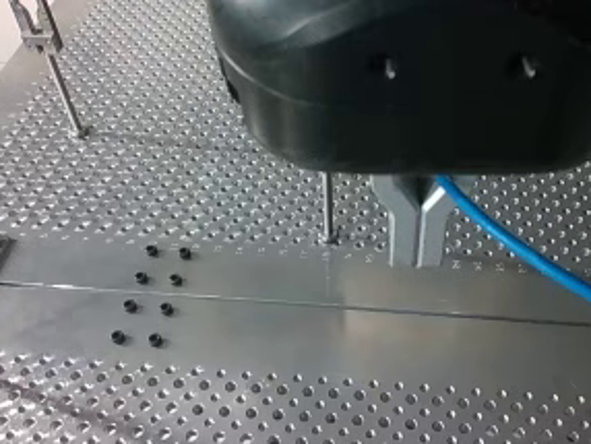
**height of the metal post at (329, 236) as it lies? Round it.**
0.06 metres

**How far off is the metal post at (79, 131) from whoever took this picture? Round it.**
0.67 metres

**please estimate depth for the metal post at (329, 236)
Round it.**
0.59 metres

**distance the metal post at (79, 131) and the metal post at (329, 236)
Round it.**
0.30 metres

